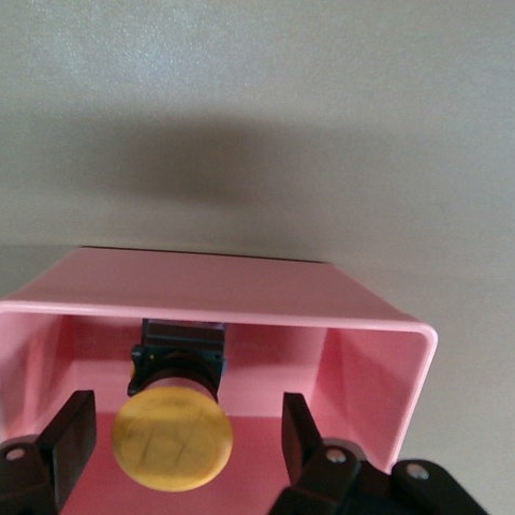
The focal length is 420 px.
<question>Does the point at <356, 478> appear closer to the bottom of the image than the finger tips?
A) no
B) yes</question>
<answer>B) yes</answer>
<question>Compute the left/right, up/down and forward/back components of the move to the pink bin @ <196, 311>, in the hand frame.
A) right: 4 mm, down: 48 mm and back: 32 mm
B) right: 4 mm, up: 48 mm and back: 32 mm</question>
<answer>B) right: 4 mm, up: 48 mm and back: 32 mm</answer>
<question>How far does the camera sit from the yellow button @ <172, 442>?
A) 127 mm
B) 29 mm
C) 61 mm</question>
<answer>A) 127 mm</answer>
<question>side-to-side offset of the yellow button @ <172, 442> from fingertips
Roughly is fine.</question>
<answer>Left: 4 mm.</answer>
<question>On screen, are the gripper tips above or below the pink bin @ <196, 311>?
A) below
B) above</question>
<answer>A) below</answer>
